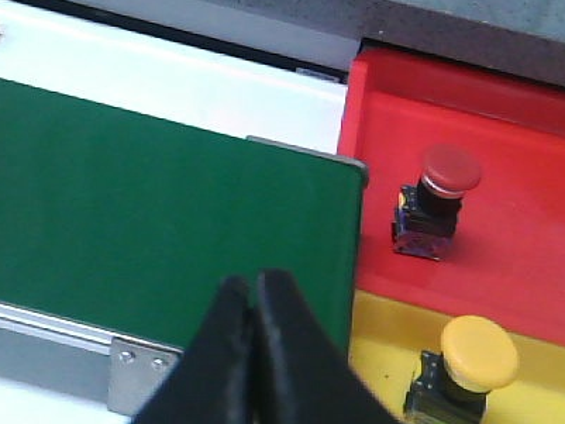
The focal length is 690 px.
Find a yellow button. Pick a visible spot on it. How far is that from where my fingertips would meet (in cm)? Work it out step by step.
Where the fingertips would meet: at (267, 329), depth ≈ 11.7 cm
Yellow button: at (481, 355), depth ≈ 33.5 cm
Forward = object depth - fingertip depth = 33.5 - 11.7 = 21.8 cm
Right of the fingertips ≈ 10.8 cm
Down from the fingertips ≈ 7.2 cm
Distance = √(forward² + right² + down²) = √(21.8² + 10.8² + 7.2²) = 25.4 cm
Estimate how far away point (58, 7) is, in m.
0.613
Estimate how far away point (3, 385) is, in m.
0.365
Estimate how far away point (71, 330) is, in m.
0.325
